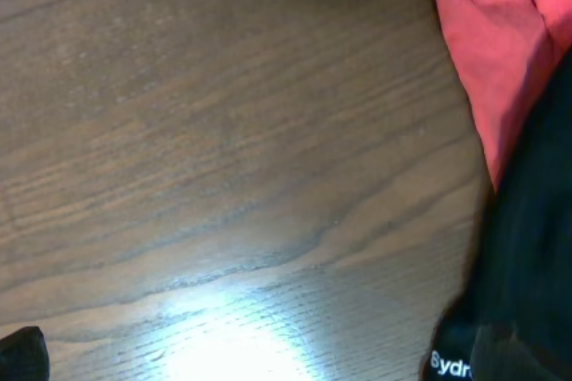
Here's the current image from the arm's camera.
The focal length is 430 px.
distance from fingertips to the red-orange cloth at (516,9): 22.9 cm
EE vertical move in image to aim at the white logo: down
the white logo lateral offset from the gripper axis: right: 11.6 cm
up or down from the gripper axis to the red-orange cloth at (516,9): up
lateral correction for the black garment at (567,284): right
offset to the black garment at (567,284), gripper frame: right: 16.9 cm, then down: 6.6 cm, then forward: 12.4 cm
